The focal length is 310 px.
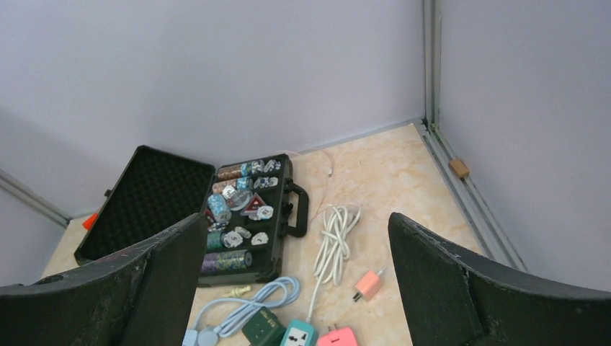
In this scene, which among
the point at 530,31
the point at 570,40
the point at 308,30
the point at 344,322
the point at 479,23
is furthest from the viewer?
the point at 308,30

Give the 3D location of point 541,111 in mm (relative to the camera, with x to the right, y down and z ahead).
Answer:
(305, -83, 398)

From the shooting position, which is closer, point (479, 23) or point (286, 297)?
point (479, 23)

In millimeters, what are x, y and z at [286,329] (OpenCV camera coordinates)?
(-35, 281, 566)

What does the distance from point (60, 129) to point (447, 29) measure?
94.7 centimetres

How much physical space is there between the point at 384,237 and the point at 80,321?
0.627m

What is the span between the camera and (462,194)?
2.186ft

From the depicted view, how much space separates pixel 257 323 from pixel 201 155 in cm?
51.4

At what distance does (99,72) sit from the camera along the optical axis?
2.265ft

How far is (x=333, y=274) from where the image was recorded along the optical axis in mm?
607

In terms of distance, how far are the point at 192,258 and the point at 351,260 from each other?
542 mm

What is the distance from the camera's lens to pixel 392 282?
58.1 centimetres

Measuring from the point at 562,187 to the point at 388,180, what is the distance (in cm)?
36.8

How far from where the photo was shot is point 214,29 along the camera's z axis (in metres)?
0.647

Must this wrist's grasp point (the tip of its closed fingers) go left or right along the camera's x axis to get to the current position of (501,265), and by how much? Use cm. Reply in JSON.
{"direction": "right", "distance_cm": 5.9}

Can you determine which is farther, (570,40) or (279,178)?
(279,178)

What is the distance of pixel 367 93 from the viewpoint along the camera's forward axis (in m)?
0.792

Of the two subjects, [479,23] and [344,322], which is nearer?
[479,23]

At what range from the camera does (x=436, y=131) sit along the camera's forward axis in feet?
2.711

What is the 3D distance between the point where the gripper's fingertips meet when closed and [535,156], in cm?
44.3

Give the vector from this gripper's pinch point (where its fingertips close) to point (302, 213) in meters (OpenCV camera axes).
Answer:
(-0.003, 0.069, 0.576)

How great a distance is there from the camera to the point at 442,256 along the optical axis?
0.092 meters

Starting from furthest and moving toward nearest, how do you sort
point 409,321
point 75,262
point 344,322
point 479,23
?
1. point 75,262
2. point 344,322
3. point 479,23
4. point 409,321

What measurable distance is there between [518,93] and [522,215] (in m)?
0.211

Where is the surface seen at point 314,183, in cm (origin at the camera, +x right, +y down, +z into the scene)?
(2.2, 2.1, 80.2)

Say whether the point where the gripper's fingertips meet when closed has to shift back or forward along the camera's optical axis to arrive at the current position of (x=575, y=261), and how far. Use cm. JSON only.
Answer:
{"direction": "forward", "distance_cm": 26.2}

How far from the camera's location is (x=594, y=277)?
385mm
